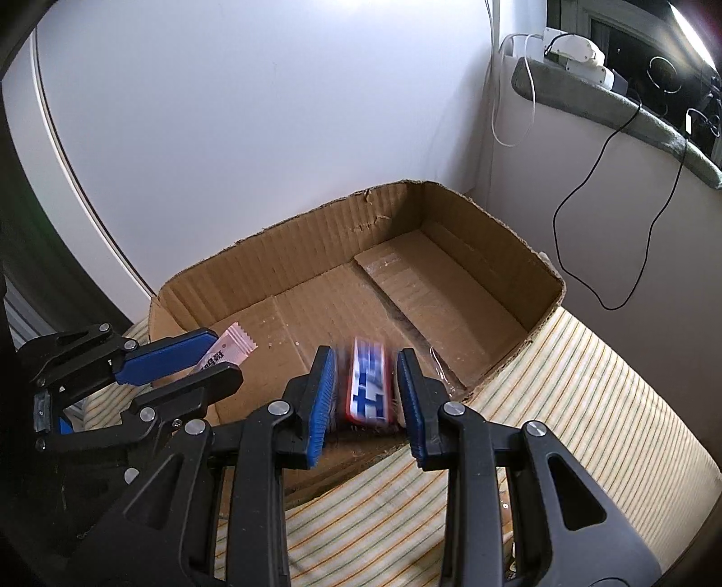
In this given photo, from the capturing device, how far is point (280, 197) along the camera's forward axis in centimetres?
29.0

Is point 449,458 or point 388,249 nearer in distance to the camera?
point 449,458

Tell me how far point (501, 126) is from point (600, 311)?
406 mm

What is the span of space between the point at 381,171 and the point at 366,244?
165mm

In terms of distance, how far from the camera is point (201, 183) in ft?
0.717

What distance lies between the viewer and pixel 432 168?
43.0 centimetres

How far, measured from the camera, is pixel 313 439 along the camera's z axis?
6.9 centimetres

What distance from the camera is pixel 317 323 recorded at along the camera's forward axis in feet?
0.695

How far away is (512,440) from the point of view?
63 mm

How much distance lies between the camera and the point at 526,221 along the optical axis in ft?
1.529

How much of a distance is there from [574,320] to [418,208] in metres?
0.183

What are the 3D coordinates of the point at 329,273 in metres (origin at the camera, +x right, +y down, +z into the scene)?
(-0.030, -0.010, 0.244)

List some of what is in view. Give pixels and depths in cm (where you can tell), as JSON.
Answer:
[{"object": "packet", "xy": [228, 350], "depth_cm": 12.2}, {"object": "white wall", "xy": [270, 113], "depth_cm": 22.1}, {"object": "blue-and-white chocolate bar", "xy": [368, 390]}, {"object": "open cardboard box", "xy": [280, 244], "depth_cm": 21.1}]

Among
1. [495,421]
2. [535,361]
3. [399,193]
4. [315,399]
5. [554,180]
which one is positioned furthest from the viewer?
[554,180]

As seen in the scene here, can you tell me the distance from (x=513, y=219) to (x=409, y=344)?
43.9cm

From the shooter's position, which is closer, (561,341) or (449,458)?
(449,458)

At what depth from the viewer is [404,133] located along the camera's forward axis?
346mm

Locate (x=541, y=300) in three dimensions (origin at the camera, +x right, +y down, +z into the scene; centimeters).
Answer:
(12.6, 1.0, 16.8)
